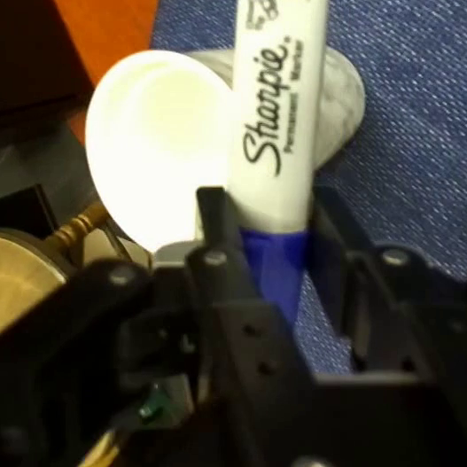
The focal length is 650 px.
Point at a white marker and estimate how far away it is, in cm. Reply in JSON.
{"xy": [282, 32], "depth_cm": 14.5}
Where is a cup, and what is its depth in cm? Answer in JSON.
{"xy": [344, 102], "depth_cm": 34.2}
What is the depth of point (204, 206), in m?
0.16
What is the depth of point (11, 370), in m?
0.09
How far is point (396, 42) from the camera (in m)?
0.34
